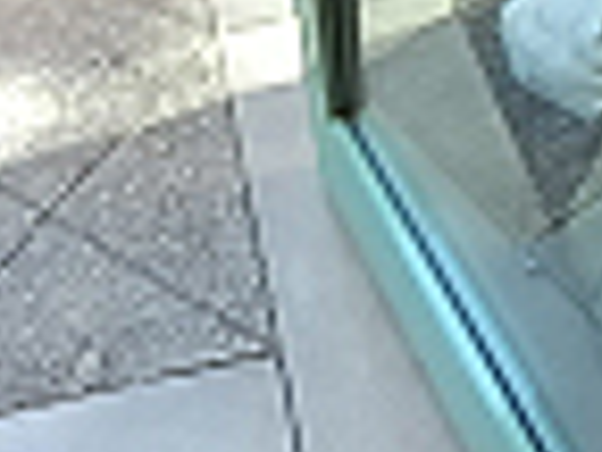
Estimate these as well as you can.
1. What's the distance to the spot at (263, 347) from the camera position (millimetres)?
1150 mm
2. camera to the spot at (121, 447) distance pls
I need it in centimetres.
112.6 cm
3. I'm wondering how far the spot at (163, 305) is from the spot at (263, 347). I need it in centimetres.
17.9 cm
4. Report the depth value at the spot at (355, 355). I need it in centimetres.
114.5 cm
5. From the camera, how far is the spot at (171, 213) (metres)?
1.288 m
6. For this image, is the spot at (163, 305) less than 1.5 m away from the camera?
yes
